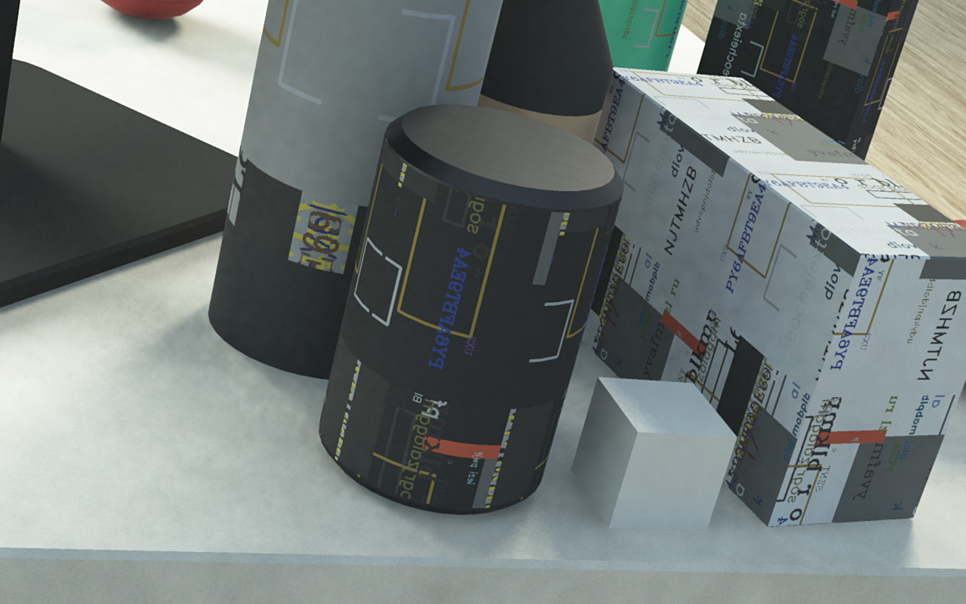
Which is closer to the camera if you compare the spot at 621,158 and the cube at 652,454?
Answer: cube at 652,454
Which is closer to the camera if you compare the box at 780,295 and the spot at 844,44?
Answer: box at 780,295
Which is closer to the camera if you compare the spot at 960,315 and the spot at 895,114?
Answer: spot at 960,315
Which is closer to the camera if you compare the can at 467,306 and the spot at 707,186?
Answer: can at 467,306
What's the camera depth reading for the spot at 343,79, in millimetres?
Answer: 599
